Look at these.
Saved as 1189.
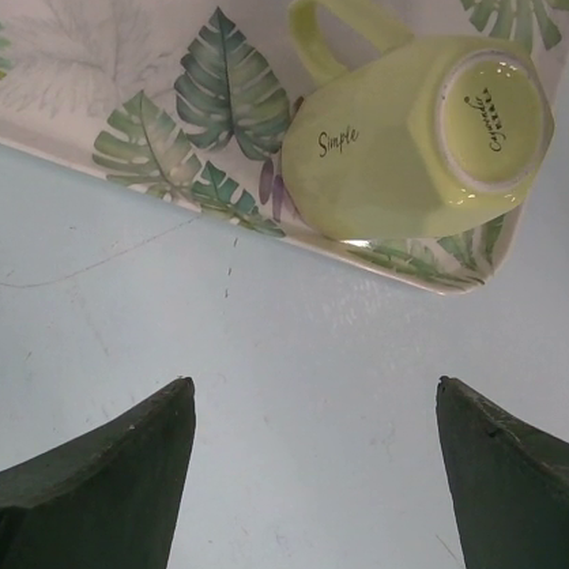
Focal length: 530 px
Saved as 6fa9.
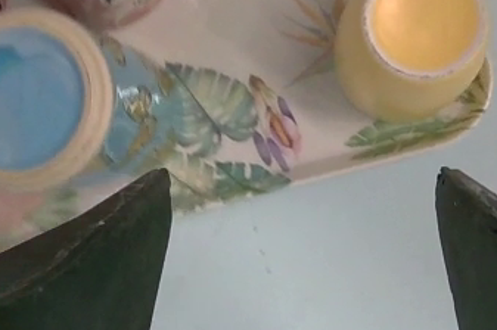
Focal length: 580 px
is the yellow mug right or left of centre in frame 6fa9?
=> right
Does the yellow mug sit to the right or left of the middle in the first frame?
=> right
